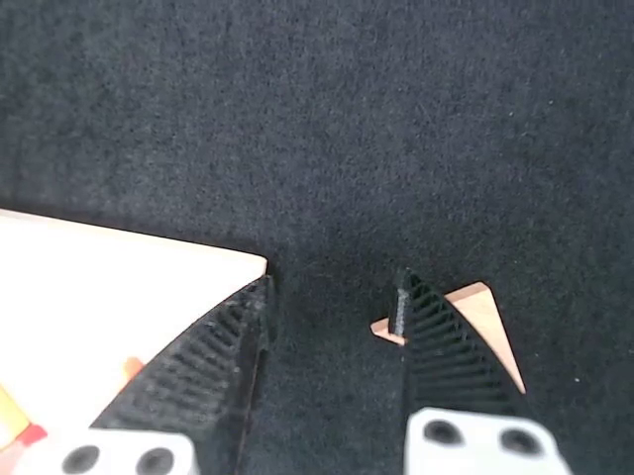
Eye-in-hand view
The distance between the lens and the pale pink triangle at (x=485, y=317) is 0.13 m.
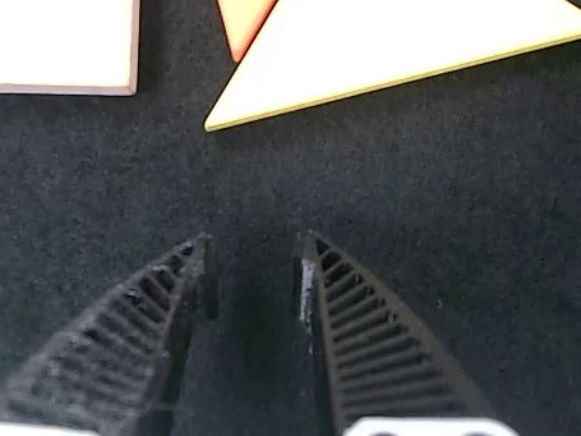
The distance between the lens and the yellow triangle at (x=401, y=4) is 0.14 m.
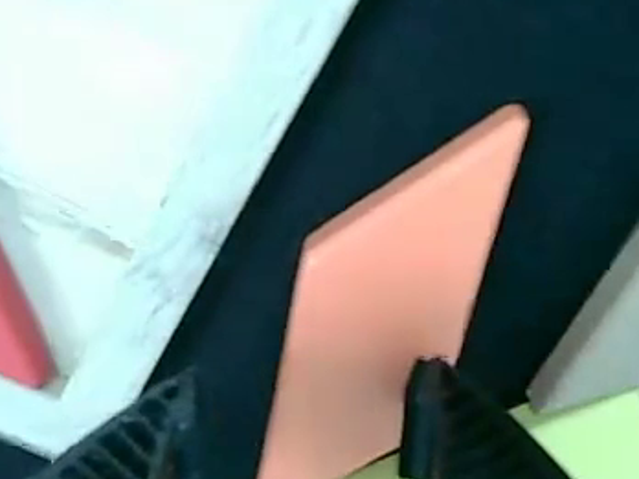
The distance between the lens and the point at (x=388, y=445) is 0.14 m.
